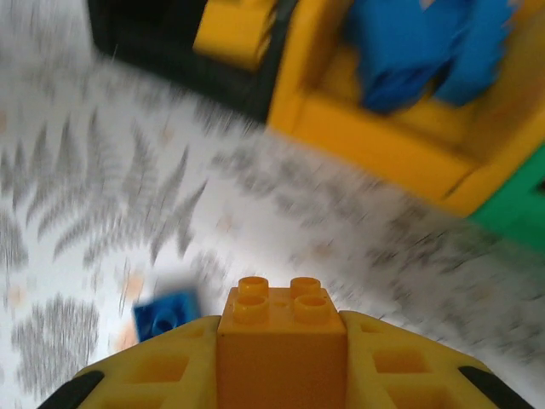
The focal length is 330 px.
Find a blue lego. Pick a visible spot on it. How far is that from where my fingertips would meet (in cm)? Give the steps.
Where the fingertips would meet: pixel (279, 331), depth ~ 9.3 cm
Blue lego: pixel (472, 72), depth ~ 18.3 cm
Forward = object depth - fingertip depth = 18.3 - 9.3 = 9.0 cm
Right of the fingertips ~ 10.9 cm
Down from the fingertips ~ -10.9 cm
Straight-line distance = sqrt(forward**2 + right**2 + down**2) = sqrt(9.0**2 + 10.9**2 + (-10.9)**2) = 17.8 cm
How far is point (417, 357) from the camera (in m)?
0.068
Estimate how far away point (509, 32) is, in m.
0.190
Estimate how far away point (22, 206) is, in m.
0.223
